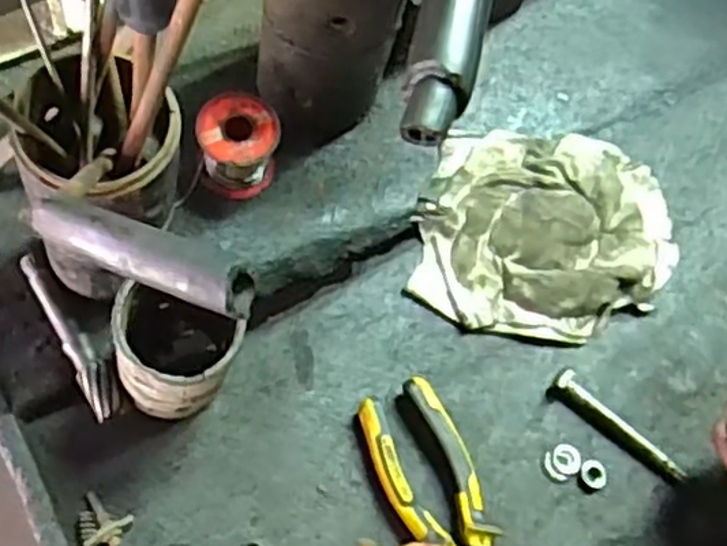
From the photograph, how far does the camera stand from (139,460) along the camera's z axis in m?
0.490

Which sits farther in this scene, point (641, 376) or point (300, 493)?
point (641, 376)

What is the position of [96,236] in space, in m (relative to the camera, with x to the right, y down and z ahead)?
(-0.083, -0.011, 0.245)

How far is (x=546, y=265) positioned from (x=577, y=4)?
243 millimetres

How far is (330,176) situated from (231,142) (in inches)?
3.64

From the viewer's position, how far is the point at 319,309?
554 millimetres

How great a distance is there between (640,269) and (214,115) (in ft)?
0.984

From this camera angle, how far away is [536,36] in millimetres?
662

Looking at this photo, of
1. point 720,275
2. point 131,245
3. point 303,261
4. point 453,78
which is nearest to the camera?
point 131,245

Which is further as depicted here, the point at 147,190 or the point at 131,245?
the point at 147,190

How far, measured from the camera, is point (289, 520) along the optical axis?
19.77 inches

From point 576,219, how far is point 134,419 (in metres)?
0.323

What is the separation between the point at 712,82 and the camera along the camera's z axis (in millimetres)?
675

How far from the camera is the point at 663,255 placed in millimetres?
584

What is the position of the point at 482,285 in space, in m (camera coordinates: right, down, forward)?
(0.077, 0.007, 0.567)

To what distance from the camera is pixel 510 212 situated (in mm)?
587

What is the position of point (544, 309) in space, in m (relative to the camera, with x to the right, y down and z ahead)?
(0.117, 0.022, 0.568)

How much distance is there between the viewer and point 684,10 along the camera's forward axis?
0.701 metres

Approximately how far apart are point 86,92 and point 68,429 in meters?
0.216

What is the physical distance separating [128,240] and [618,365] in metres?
0.420

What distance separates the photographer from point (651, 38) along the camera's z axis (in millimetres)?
681

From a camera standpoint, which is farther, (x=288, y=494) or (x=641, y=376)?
(x=641, y=376)

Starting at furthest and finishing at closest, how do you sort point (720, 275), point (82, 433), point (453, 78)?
point (720, 275)
point (82, 433)
point (453, 78)
